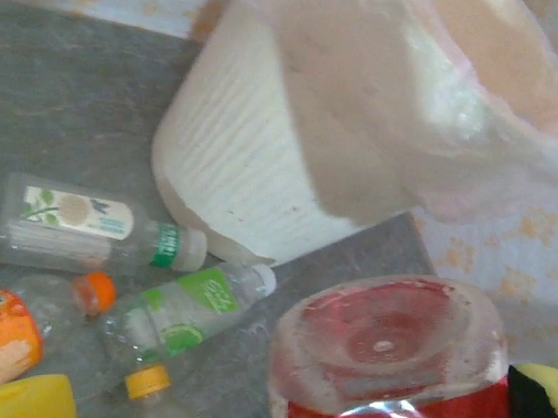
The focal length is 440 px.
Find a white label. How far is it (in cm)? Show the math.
Position in the image: (56, 209)
Endpoints: (75, 229), (81, 195)
Apparent span = sqrt((81 - 75)^2 + (229 - 195)^2) = 35 px
Actual span ≈ 2.7 cm
Depth = focal length * actual span / apparent span = 440 * 2.7 / 35 = 33.9 cm
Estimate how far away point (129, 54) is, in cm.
48.7
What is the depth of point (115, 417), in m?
0.334
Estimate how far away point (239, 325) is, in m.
0.434
